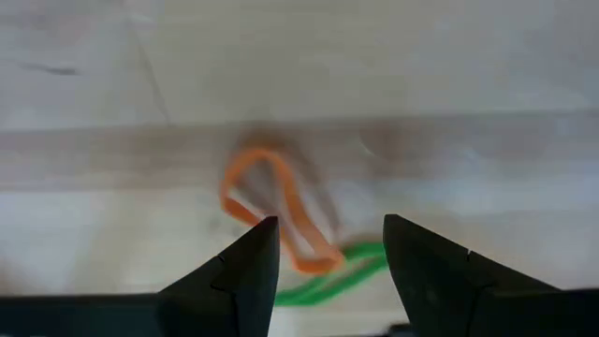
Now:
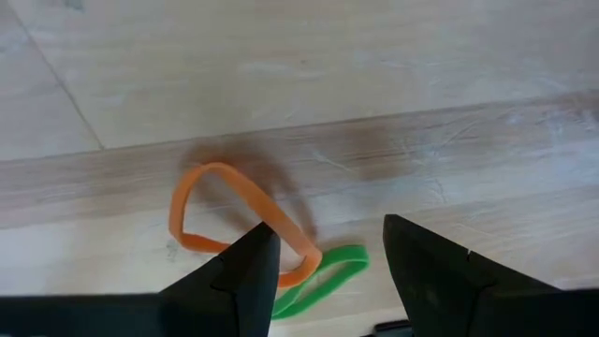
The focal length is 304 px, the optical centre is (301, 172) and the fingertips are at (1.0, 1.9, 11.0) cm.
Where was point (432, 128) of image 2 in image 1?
[473, 131]
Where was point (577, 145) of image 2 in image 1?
out of view
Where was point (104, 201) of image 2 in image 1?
[162, 173]
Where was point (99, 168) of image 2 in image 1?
[163, 142]
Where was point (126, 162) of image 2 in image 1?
[188, 138]
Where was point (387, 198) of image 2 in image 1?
[413, 197]
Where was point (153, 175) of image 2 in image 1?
[209, 152]
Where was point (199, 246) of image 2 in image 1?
[244, 219]
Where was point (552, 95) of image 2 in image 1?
out of view
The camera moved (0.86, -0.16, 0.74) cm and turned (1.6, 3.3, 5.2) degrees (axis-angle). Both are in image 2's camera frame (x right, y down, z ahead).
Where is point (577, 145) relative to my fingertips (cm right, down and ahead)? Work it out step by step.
In image 1: out of view, so can't triangulate
Depth ~ 11.3 cm
Right of the camera = (x - centre x) * depth / focal length = (577 - 301) * 11.3 / 304 = 10.3 cm
Down from the camera = (y - centre y) * depth / focal length = (145 - 172) * 11.3 / 304 = -1.0 cm
Offset = (right, down, depth) - fingertips = (10.3, -1.0, 11.3) - (1.0, 1.9, 11.0) = (9.3, -2.9, 0.3) cm
Between the fingers? no
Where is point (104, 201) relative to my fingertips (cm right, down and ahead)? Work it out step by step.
In image 1: (162, 173)
Lens distortion: small
With the camera's turn undone = (162, 173) rotated by (-1.6, -3.3, -5.2) degrees = (141, 195)
Shift in x = 141 - 104 = 37 px
Pixels from centre = 141 - 301 = -160 px
Depth = (focal length * move right - pixels from centre * move ahead) / shift = (304 * 0.86 - (-160) * 0.74) / 37 = (261.44 - (-118.4)) / 37 = 379.84 / 37 = 10.3 cm
Right of the camera = (x - centre x) * depth / focal length = (104 - 301) * 10.3 / 304 = -6.7 cm
Down from the camera = (y - centre y) * depth / focal length = (201 - 172) * 10.3 / 304 = 1.0 cm
Offset = (right, down, depth) - fingertips = (-6.7, 1.0, 10.3) - (1.0, 1.9, 11.0) = (-7.7, -0.9, -0.7) cm
Between the fingers? no
